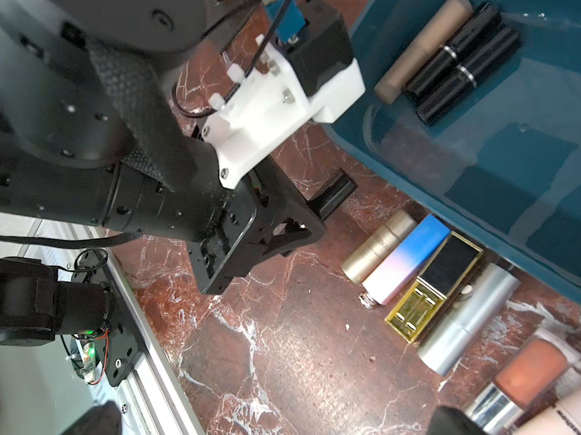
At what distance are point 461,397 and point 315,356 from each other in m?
0.11

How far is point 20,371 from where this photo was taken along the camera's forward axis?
0.53 m

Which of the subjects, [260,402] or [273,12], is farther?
[260,402]

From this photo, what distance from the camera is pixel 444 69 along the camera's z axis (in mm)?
263

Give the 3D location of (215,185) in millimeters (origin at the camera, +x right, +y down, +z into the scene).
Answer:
(-41, -16, 176)

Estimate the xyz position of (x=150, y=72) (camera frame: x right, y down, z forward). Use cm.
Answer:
(-3.9, -3.7, 8.9)

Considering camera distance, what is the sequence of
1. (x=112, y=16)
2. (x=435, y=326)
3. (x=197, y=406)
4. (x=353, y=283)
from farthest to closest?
(x=197, y=406) > (x=353, y=283) > (x=435, y=326) > (x=112, y=16)

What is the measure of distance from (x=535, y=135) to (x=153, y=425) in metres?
0.43

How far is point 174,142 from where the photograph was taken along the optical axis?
4.15 inches

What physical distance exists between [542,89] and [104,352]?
51.3 cm

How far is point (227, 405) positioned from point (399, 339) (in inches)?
7.02

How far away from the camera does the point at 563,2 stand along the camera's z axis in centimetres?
23.5

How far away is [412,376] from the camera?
0.789 ft

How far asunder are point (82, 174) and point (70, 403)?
457 mm

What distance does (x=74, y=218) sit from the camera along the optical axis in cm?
14.6

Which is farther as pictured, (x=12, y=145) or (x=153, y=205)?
(x=153, y=205)

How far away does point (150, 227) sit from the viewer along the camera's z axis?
0.547 ft

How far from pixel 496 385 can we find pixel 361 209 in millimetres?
148

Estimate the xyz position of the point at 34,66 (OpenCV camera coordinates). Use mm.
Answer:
(-69, -38, 86)

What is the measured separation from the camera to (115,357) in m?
0.40

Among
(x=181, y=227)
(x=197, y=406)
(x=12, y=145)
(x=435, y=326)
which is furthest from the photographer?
(x=197, y=406)

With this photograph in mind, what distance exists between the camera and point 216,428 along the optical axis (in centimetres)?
31.3

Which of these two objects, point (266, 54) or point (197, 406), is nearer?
point (266, 54)
